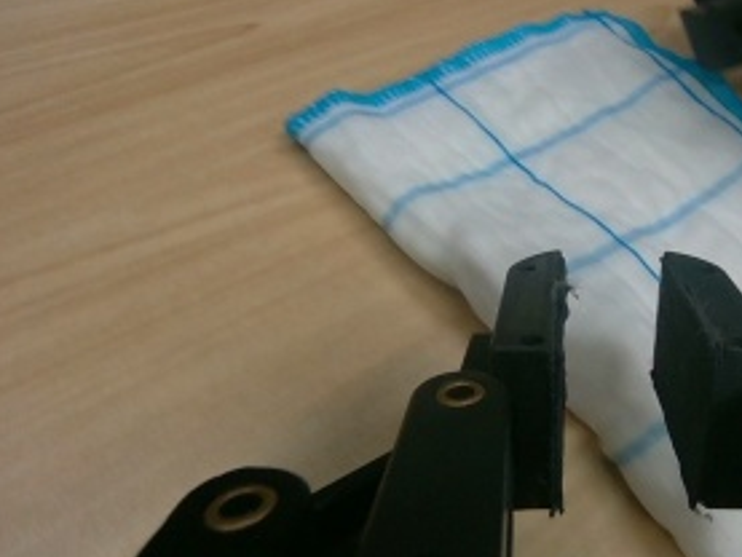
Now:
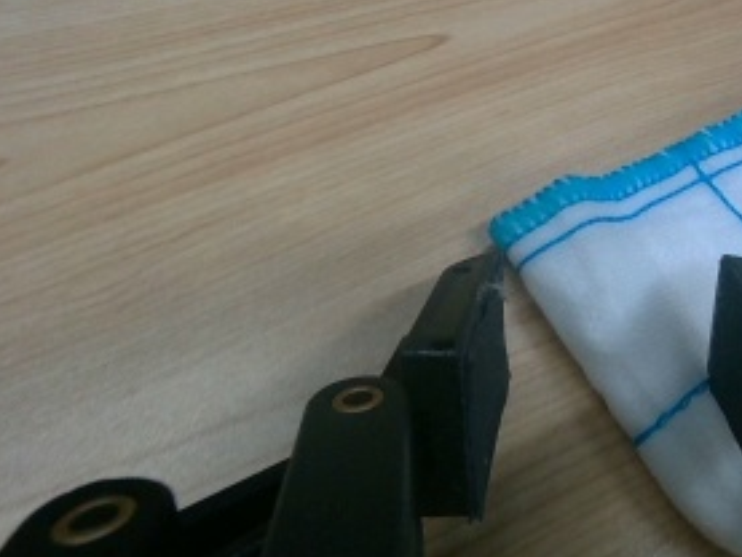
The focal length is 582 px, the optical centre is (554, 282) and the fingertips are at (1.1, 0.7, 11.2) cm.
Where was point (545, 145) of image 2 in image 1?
[331, 84]
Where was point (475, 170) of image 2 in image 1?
[280, 101]
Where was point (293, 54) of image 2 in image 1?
[140, 40]
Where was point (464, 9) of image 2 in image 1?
[270, 6]
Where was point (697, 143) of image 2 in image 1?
[434, 70]
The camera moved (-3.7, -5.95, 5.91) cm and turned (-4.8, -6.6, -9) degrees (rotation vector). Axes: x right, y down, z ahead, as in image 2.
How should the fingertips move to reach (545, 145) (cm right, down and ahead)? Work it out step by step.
Same point in image 1: (331, 84)
Lens distortion: small
Without the rotation = (331, 84) rotated by (4.8, 6.6, 9) degrees = (435, 8)
Parallax in y = 8 − 145 = -137 px
Pixels from centre = 8 − 282 = -274 px
Depth = (focal length × move down − pixels from centre × move ahead) / parallax = (582 × (-5.95) − (-274) × 5.91) / (-137) = (-3462.9 − (-1619.34)) / (-137) = -1843.56 / (-137) = 13.5 cm
Right of the camera = (x − centre x) × depth / focal length = (545 − 554) × 13.5 / 582 = -0.2 cm
Down from the camera = (y − centre y) × depth / focal length = (145 − 282) × 13.5 / 582 = -3.2 cm
From the fingertips = (right, down, depth) − fingertips = (-0.2, -3.2, 13.5) − (1.1, 0.7, 11.2) = (-1.3, -3.9, 2.3) cm
Between the fingers? no
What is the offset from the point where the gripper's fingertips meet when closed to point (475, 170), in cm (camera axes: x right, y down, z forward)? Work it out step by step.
Same point in image 1: (280, 101)
Lens distortion: small
Without the rotation = (280, 101) rotated by (4.8, 6.6, 9) degrees = (385, 20)
Parallax in y = 20 − 170 = -150 px
Pixels from centre = 20 − 282 = -262 px
Depth = (focal length × move down − pixels from centre × move ahead) / parallax = (582 × (-5.95) − (-262) × 5.91) / (-150) = (-3462.9 − (-1548.42)) / (-150) = -1914.48 / (-150) = 12.8 cm
Right of the camera = (x − centre x) × depth / focal length = (475 − 554) × 12.8 / 582 = -1.7 cm
Down from the camera = (y − centre y) × depth / focal length = (170 − 282) × 12.8 / 582 = -2.5 cm
From the fingertips = (right, down, depth) − fingertips = (-1.7, -2.5, 12.8) − (1.1, 0.7, 11.2) = (-2.8, -3.2, 1.6) cm
Between the fingers? no
